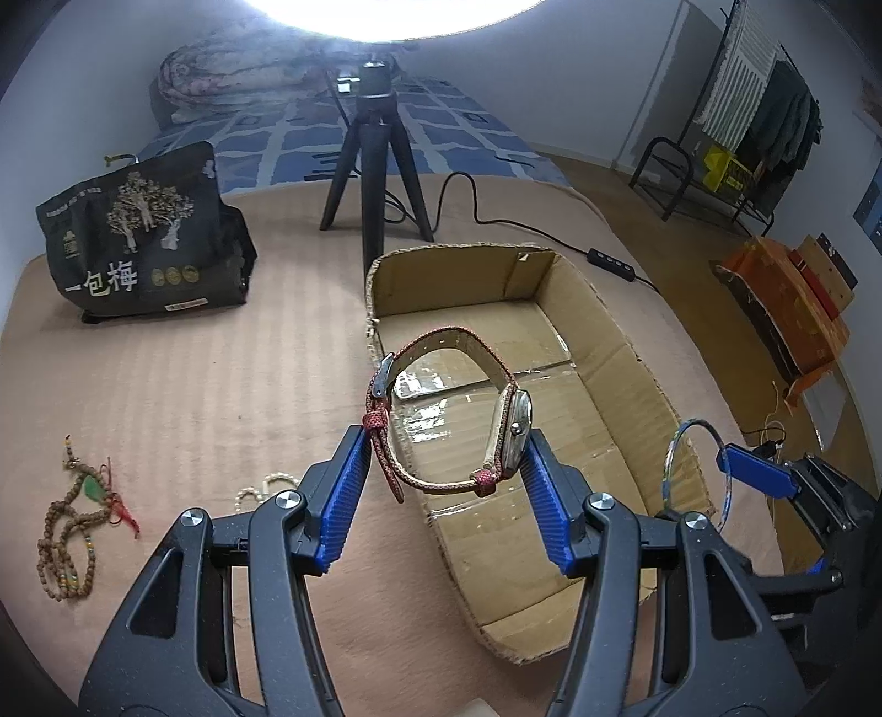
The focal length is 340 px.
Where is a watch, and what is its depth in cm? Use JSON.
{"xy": [512, 414], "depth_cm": 10.9}
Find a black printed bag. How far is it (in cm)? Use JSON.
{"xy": [185, 237], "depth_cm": 20.1}
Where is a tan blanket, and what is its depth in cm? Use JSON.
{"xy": [209, 401], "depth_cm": 20.9}
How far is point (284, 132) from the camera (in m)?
0.54
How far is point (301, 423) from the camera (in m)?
0.22
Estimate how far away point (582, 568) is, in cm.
6.1
